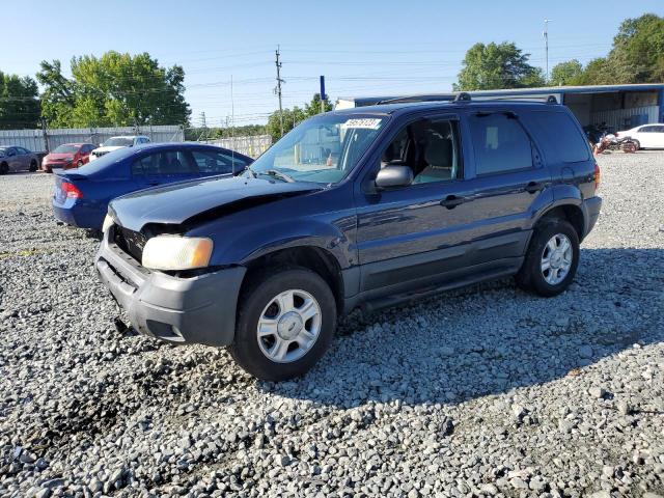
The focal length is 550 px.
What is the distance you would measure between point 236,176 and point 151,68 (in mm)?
81079

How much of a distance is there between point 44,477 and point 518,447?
2560 mm

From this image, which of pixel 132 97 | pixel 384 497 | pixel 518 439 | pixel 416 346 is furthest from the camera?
pixel 132 97

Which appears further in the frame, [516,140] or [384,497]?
[516,140]

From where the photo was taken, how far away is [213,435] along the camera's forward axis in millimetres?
3225

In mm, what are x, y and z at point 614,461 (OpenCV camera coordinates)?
(1498, 1124, 2920)

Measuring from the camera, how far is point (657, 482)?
2.74 m

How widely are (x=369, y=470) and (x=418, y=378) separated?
43.1 inches

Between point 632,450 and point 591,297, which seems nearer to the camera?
point 632,450

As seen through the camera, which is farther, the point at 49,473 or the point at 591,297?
the point at 591,297

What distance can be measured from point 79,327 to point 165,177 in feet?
14.8

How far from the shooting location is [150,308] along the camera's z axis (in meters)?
3.48

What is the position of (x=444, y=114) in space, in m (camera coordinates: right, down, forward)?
(0.98, -1.16, 4.77)

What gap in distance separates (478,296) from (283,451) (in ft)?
10.2

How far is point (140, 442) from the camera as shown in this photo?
318cm

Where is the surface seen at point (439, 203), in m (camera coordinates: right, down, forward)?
(0.88, -0.37, 4.52)

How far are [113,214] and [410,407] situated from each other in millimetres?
2683

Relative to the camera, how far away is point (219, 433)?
325cm

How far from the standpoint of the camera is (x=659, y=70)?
77.2 m

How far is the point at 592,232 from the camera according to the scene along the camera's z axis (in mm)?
8727

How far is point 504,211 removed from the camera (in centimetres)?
500

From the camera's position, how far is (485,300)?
5453 millimetres

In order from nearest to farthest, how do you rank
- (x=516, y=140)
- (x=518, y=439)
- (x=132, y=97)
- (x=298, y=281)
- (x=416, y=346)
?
(x=518, y=439) < (x=298, y=281) < (x=416, y=346) < (x=516, y=140) < (x=132, y=97)
